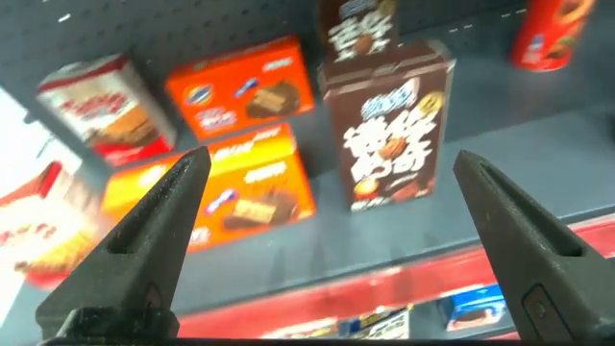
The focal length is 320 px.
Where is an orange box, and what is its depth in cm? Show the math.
Pixel: (240, 89)
Edges: (177, 106), (305, 71)
Size in the image = √((305 - 177)² + (106 - 71)²) = 133 px
Actual size ≈ 17.7 cm
Distance from the camera = focal length × actual size / size in the image = 320 × 17.7 / 133 = 42.6 cm
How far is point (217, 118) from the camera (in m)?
0.45
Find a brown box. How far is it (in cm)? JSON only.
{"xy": [385, 87], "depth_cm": 22.2}
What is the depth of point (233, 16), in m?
0.39
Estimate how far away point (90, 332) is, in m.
0.06
